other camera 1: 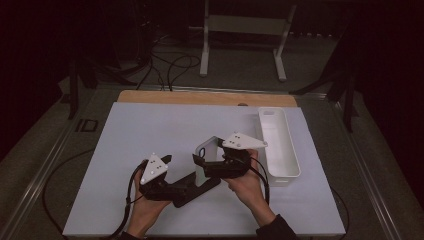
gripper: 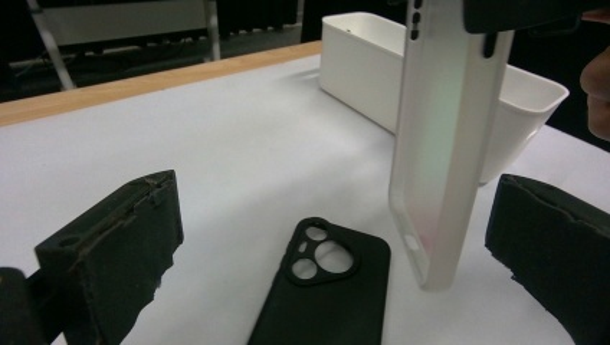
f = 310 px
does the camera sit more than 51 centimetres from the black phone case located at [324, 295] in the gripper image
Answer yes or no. No
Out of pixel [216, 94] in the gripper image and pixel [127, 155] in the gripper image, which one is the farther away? Pixel [216, 94] in the gripper image
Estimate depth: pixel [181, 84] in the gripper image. 47.4 centimetres
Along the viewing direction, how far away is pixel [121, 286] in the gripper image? 6.3 centimetres
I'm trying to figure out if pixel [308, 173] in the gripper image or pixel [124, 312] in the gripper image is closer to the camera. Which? Pixel [124, 312] in the gripper image
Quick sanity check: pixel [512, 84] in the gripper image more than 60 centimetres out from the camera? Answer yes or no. No
